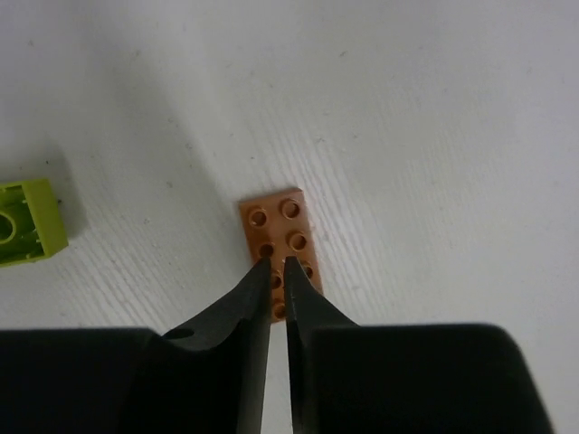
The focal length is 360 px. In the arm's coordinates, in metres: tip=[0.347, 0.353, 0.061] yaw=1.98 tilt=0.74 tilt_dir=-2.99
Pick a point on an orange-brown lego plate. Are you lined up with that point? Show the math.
Orange-brown lego plate: at (276, 225)
Going straight down, the gripper lands at: (269, 251)
Gap right in the picture ≈ 0.004 m
Gap up in the picture ≈ 0.012 m
Picture right, in the arm's axes = (cos(yaw), sin(yaw)) = (cos(1.98), sin(1.98)) = (-0.398, 0.917)
Picture up, in the arm's axes = (-sin(yaw), cos(yaw)) = (-0.917, -0.398)
Move = gap right × picture right + gap up × picture up = 0.004 × (-0.398, 0.917) + 0.012 × (-0.917, -0.398) = (-0.013, -0.001) m
Target = tip + move = (0.347, 0.353) + (-0.013, -0.001) = (0.334, 0.352) m
Length of the move = √((-0.013)² + (-0.001)²) = 0.013 m
Lined up (within 0.02 m)? 0.013 < 0.02, so yes
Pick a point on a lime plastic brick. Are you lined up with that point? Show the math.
Lime plastic brick: at (33, 234)
Going straight down, the gripper lands at: (269, 251)
Gap right in the picture ≈ -0.099 m
Gap up in the picture ≈ 0.015 m
Picture right, in the arm's axes = (cos(yaw), sin(yaw)) = (cos(1.98), sin(1.98)) = (-0.398, 0.917)
Picture up, in the arm's axes = (-sin(yaw), cos(yaw)) = (-0.917, -0.398)
Move = gap right × picture right + gap up × picture up = -0.099 × (-0.398, 0.917) + 0.015 × (-0.917, -0.398) = (0.026, -0.097) m
Target = tip + move = (0.347, 0.353) + (0.026, -0.097) = (0.373, 0.256) m
Length of the move = √(0.026² + (-0.097)²) = 0.100 m
Lined up (within 0.02 m)? 0.100 ≥ 0.02, so no
